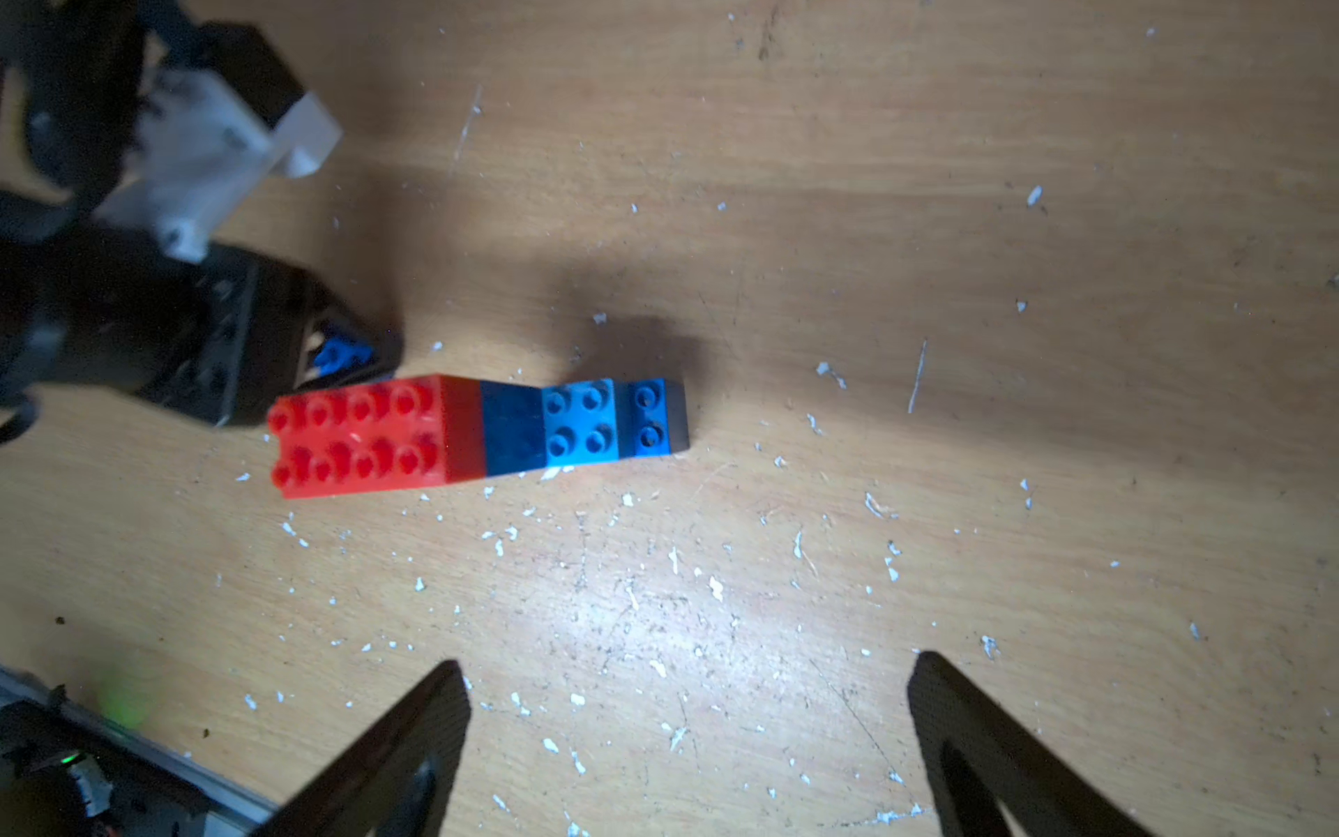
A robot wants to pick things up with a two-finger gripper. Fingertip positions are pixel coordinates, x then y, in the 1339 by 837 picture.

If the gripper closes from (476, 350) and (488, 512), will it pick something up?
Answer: Yes

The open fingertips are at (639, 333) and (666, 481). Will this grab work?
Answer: No

